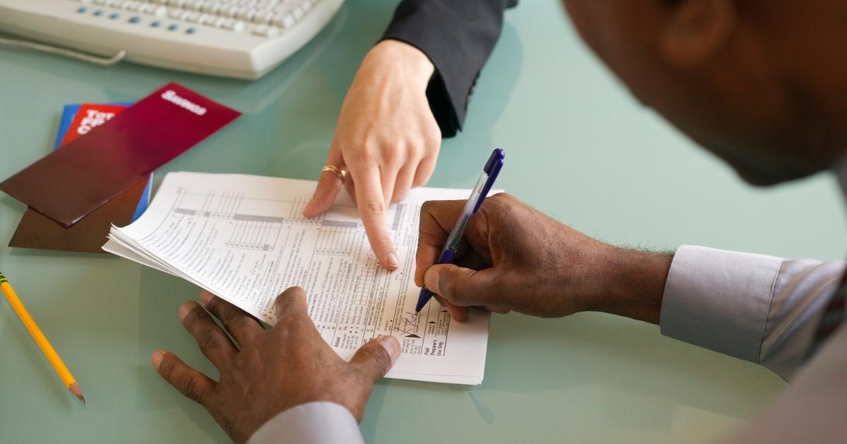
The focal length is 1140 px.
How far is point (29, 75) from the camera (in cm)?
104.6
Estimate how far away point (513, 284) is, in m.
0.780
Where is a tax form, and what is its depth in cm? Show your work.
Pixel: (310, 257)
Edge pixels: (151, 206), (486, 339)
Apparent size = √((486 - 151)² + (339 - 206)²) = 360 px
Actual size ≈ 26.3 cm
Distance = focal length × actual size / apparent size = 1140 × 26.3 / 360 = 83.3 cm
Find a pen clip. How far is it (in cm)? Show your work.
Pixel: (491, 174)
Edge pixels: (474, 212), (500, 148)
Apparent size = √((500 - 474)² + (212 - 148)²) = 69 px
Actual size ≈ 4.7 cm
Distance = focal length × actual size / apparent size = 1140 × 4.7 / 69 = 77.7 cm
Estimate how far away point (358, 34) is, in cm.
108.2
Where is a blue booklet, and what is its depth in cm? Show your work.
Pixel: (64, 129)
Edge pixels: (63, 109), (149, 203)
Apparent size = √((149 - 63)² + (203 - 109)²) = 127 px
Actual size ≈ 11.0 cm
Distance = focal length × actual size / apparent size = 1140 × 11.0 / 127 = 98.7 cm
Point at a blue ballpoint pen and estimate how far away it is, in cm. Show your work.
Pixel: (466, 215)
Edge pixels: (416, 311), (501, 149)
Apparent size = √((501 - 416)² + (311 - 149)²) = 183 px
Actual size ≈ 12.6 cm
Distance = focal length × actual size / apparent size = 1140 × 12.6 / 183 = 78.5 cm
